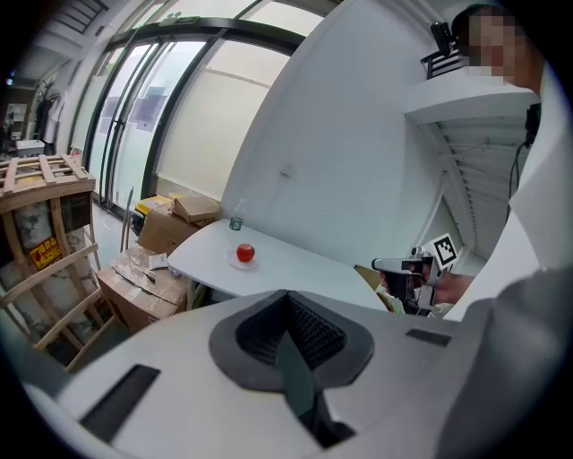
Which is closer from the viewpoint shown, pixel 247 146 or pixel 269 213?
pixel 247 146

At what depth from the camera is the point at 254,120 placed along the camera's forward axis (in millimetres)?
750

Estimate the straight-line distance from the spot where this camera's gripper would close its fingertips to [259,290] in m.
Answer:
0.402

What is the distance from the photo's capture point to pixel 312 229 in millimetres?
1085

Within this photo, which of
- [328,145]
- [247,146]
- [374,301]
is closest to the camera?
[374,301]

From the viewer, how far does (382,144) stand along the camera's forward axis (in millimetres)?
946

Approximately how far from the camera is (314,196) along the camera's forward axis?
1.006m

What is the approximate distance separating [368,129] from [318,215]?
86.8cm

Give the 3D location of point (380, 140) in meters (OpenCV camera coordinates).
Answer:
(0.821, -0.774, 0.930)

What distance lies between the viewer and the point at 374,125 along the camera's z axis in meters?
0.879

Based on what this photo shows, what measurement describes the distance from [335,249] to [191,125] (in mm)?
1730

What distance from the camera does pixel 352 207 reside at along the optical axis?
3.565 feet

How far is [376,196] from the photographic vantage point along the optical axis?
109.4cm

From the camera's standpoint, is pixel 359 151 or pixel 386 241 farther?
pixel 386 241

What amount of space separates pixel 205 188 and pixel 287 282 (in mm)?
1073

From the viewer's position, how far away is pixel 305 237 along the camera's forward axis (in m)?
1.097

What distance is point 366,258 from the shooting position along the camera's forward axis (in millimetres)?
1301

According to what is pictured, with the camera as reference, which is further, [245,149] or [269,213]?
[269,213]

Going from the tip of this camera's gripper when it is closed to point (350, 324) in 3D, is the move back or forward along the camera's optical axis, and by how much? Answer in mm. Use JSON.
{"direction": "back", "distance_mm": 47}

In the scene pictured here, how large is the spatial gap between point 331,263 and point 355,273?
0.710 ft

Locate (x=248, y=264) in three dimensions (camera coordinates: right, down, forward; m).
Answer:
(-0.166, 0.159, 0.559)

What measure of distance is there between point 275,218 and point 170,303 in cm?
81.5

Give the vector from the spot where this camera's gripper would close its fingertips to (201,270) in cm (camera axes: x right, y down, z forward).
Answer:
(-30.1, 9.3, 30.1)

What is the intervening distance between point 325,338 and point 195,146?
143.1 centimetres

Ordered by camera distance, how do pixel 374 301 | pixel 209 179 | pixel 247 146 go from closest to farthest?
pixel 374 301 → pixel 247 146 → pixel 209 179

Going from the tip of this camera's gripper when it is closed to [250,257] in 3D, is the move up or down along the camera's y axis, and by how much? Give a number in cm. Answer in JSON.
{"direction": "down", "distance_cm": 7.0}

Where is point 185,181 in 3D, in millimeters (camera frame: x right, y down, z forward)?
(-916, -421, 1024)
